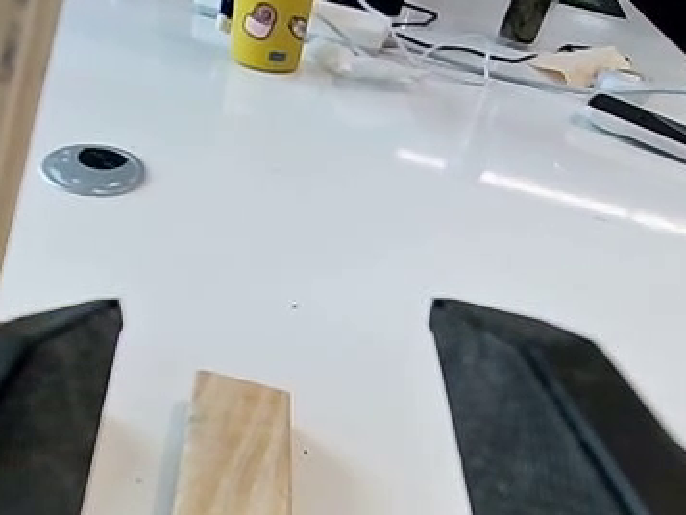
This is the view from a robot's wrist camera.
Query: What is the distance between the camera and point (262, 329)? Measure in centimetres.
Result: Point (262, 329) sits about 25.3 centimetres away.
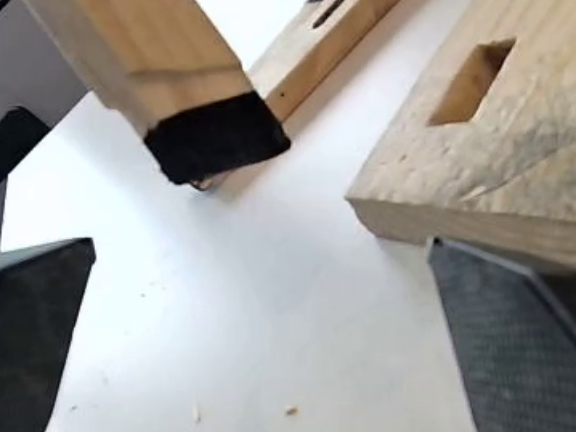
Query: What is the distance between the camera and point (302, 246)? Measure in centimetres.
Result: Point (302, 246) sits about 20.5 centimetres away.
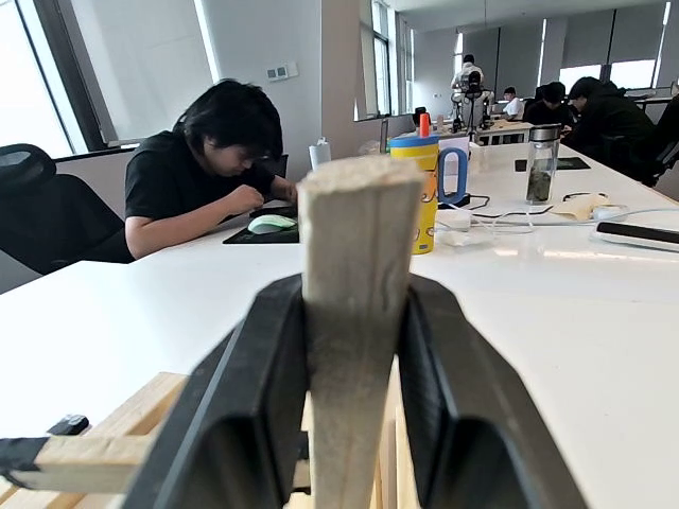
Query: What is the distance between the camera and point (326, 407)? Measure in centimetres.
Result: Point (326, 407) sits about 9.0 centimetres away.
